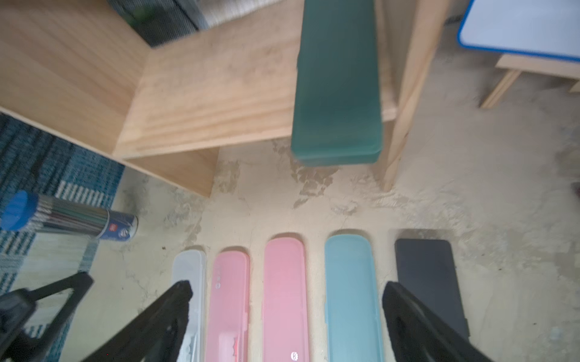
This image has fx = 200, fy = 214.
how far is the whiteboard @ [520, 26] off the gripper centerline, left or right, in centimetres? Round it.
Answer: right by 30
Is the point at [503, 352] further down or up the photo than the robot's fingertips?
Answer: Down.
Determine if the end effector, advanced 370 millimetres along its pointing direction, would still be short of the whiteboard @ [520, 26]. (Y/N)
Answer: N.
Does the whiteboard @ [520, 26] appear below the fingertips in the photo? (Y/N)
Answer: N.
